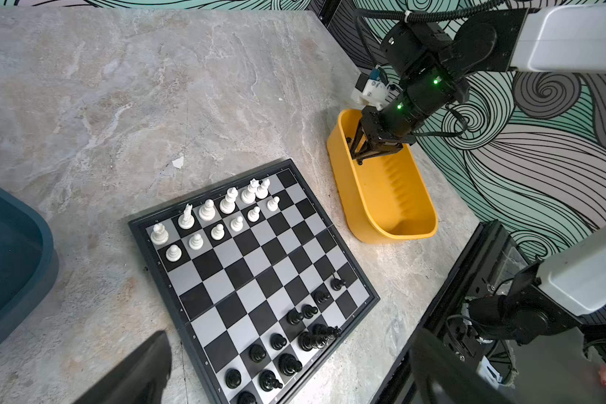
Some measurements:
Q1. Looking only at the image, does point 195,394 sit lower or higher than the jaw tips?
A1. Lower.

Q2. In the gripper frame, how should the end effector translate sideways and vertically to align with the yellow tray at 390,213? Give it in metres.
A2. Right 0.203 m, then down 0.159 m.

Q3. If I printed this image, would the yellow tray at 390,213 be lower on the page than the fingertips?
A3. Nope.

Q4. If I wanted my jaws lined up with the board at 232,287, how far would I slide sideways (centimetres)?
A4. Left 6.6 cm.

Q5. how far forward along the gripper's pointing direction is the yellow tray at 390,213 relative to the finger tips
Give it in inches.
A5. 14.2 in.

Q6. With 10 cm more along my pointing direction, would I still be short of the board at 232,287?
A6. Yep.

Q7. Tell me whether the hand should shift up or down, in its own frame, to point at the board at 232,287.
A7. Down.

